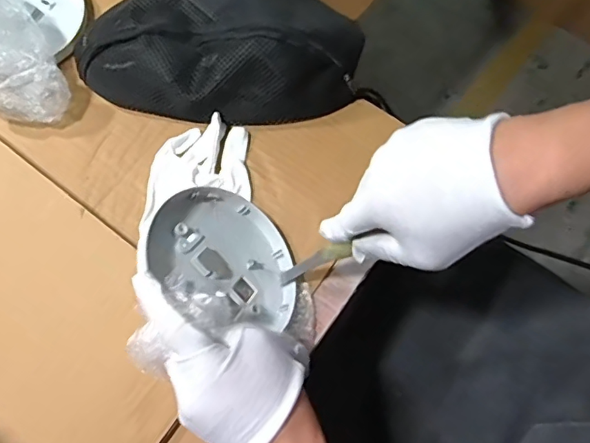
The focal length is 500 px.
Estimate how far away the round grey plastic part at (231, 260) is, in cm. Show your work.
Endpoints: (144, 258), (292, 258)
Real span ≈ 11.8 cm
Span in pixels = 292 − 144 = 148 px
Distance from the camera = focal length × real span ÷ span in pixels = 500 × 11.8 ÷ 148 = 39.9 cm
